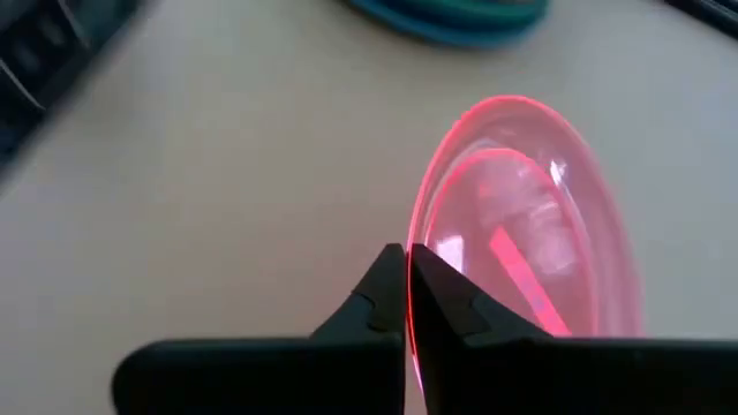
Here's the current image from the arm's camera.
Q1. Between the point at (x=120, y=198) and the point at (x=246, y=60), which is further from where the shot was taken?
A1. point at (x=246, y=60)

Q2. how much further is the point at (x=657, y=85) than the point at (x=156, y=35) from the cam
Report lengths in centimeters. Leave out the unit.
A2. 15.5

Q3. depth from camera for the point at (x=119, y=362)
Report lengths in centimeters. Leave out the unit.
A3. 15.0

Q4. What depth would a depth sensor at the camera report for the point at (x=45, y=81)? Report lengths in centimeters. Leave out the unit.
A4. 18.2

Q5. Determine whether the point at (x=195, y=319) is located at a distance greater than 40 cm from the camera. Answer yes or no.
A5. No.

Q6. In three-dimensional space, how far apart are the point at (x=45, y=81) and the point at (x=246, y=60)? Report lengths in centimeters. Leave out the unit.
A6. 9.9

